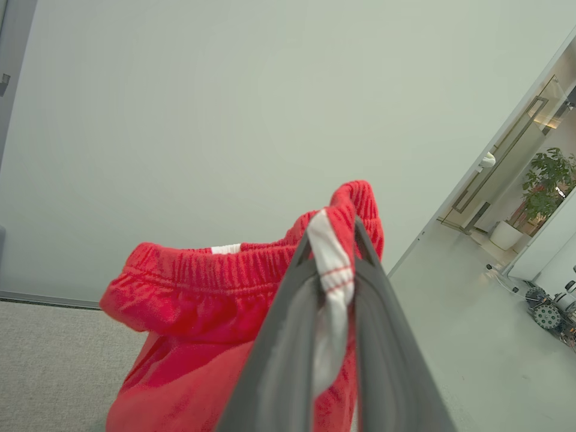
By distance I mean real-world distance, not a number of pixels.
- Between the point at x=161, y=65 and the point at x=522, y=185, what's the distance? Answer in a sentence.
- In the real scene, the point at x=161, y=65 and the point at x=522, y=185 are separated by 4.77 m, point to point.
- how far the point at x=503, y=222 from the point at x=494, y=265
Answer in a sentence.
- From the point at x=503, y=222 to the point at x=494, y=265 it is 1.10 m.
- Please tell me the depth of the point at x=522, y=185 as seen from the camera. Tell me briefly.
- The scene depth at the point at x=522, y=185 is 3.71 m.
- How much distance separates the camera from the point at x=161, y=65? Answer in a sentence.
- The range from the camera to the point at x=161, y=65 is 0.46 m.
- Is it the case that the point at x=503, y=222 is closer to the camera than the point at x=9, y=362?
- No
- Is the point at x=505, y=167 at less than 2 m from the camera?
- No
